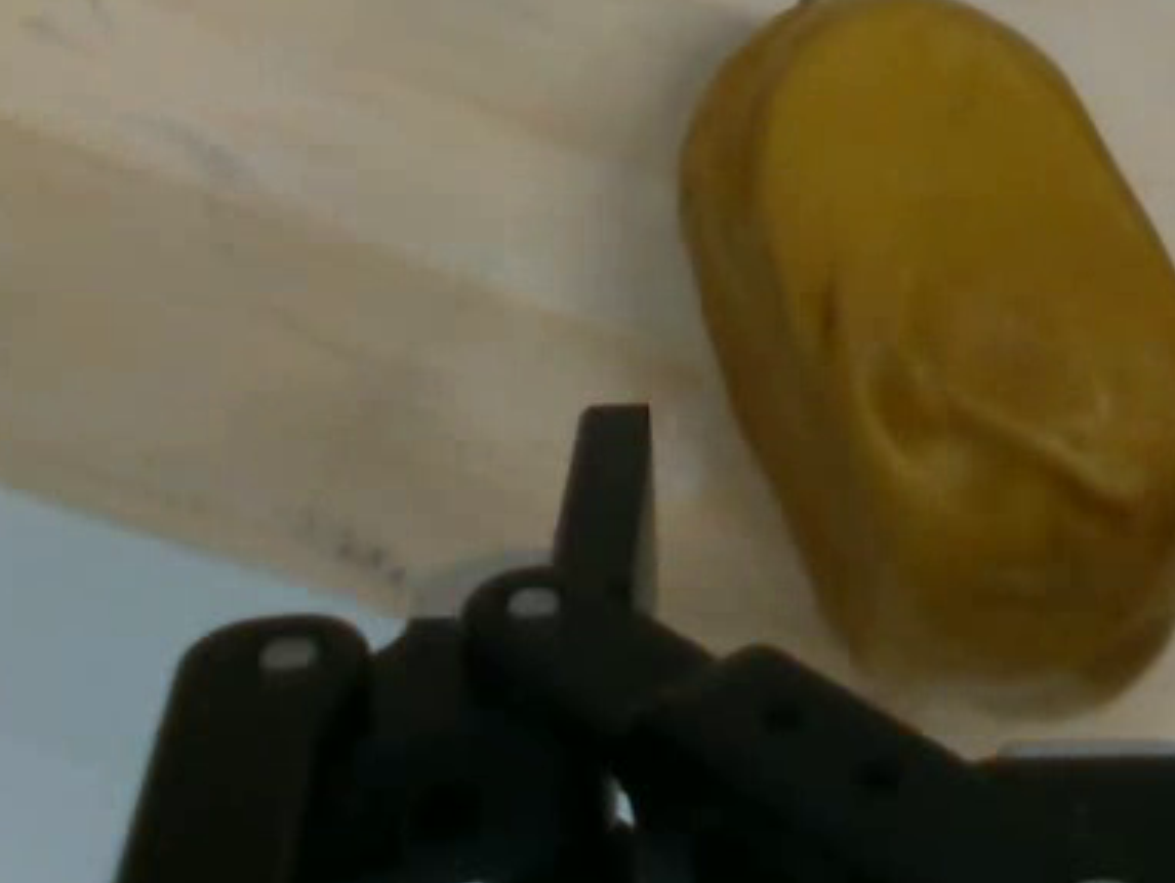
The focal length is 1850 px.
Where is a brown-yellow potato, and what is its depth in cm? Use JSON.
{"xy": [951, 318], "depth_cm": 21.2}
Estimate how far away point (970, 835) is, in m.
0.103
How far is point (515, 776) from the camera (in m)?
0.133
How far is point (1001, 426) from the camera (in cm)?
20.8
